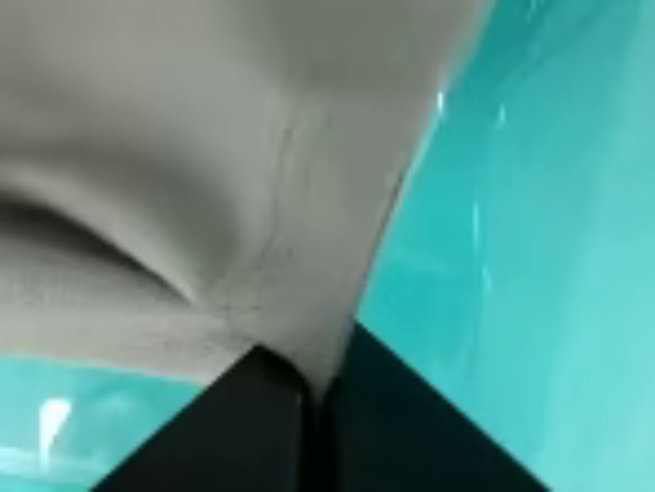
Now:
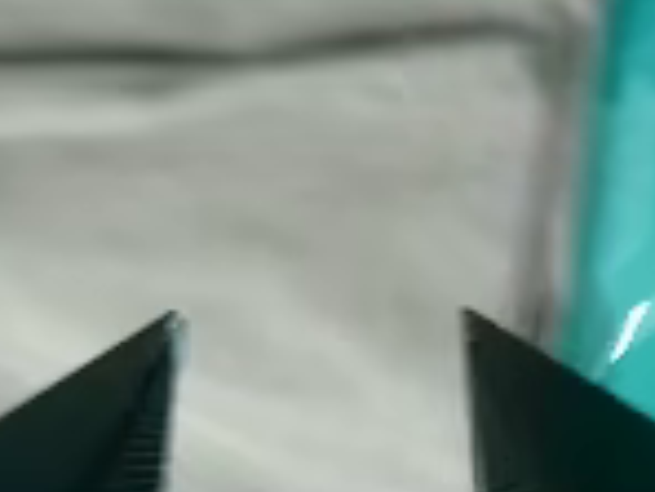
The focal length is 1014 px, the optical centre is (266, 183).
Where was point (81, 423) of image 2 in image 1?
on the gripper
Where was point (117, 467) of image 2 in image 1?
on the gripper
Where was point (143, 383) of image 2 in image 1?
on the gripper
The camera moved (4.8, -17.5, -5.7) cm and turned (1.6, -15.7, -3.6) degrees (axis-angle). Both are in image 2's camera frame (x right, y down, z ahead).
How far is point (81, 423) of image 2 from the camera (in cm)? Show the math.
In image 1: it moves with the camera, so can't triangulate
Estimated depth ~ 14.8 cm
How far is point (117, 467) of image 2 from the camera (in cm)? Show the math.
In image 1: it moves with the camera, so can't triangulate
Estimated depth ~ 15.9 cm
